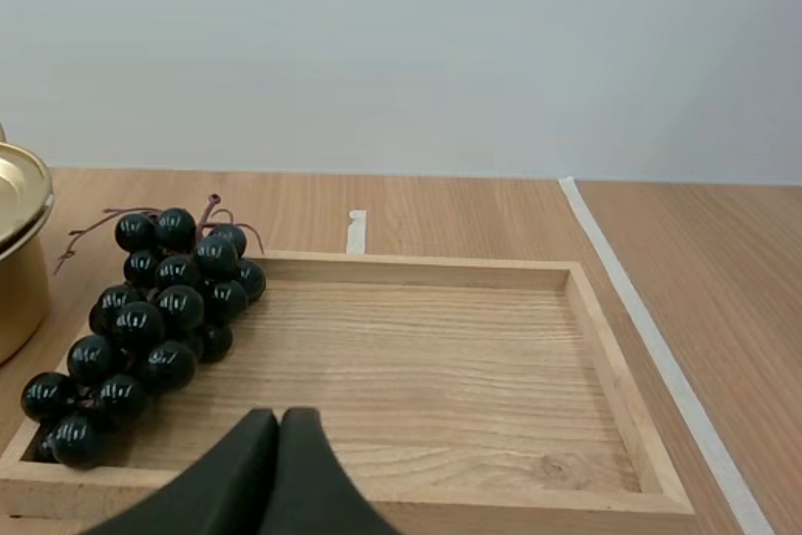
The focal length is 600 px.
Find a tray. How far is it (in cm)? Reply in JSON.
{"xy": [470, 378], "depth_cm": 28.7}
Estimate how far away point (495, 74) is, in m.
0.43
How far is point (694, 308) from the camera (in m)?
0.34
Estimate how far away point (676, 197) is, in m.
0.45
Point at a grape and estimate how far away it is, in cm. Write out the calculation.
Location: (153, 322)
Edges: (120, 344), (155, 309)
Size in the image = √((155 - 120)² + (344 - 309)²) = 49 px
Actual size ≈ 1.9 cm
Depth = focal length · actual size / size in the image = 600 · 1.9 / 49 = 23.3 cm
